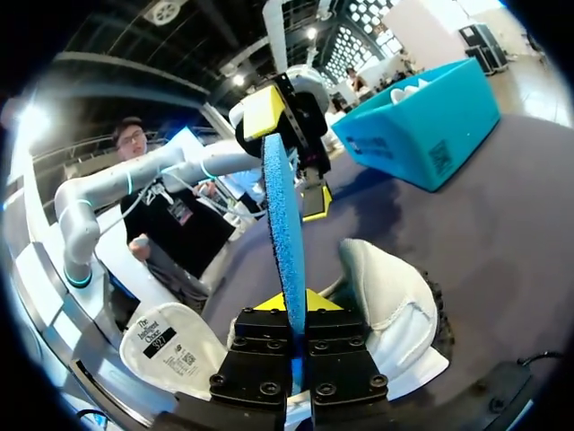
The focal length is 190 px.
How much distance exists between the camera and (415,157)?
22.1 cm

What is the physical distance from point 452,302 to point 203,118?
753.0cm

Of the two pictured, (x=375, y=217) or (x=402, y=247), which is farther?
(x=375, y=217)

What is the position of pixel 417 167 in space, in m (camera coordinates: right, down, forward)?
(0.175, -0.079, 0.234)

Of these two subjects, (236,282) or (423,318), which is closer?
(423,318)

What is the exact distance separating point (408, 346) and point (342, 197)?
1.301 feet

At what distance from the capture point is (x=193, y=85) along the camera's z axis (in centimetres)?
418.9

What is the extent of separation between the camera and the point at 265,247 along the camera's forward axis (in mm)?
540

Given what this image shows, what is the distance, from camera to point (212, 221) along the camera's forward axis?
0.907m

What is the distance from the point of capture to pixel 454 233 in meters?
0.161

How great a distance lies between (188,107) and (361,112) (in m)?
6.809

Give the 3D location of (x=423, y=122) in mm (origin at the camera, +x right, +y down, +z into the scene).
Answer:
(165, -131, 187)

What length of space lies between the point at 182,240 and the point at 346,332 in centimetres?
95.0

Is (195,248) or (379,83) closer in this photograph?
(195,248)

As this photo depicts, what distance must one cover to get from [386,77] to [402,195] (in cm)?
716.3

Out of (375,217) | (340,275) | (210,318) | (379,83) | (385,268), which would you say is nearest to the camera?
(385,268)

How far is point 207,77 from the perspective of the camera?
4.315 meters

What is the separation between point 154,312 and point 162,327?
0.043 ft

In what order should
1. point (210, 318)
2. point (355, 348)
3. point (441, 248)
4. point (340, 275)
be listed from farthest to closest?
point (210, 318)
point (340, 275)
point (441, 248)
point (355, 348)

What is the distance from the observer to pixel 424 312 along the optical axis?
2.88 inches

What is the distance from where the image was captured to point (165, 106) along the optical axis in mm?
3822

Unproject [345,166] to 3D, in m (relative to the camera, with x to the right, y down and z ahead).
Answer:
(0.153, -0.180, 0.598)

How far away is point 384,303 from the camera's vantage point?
7.6 cm
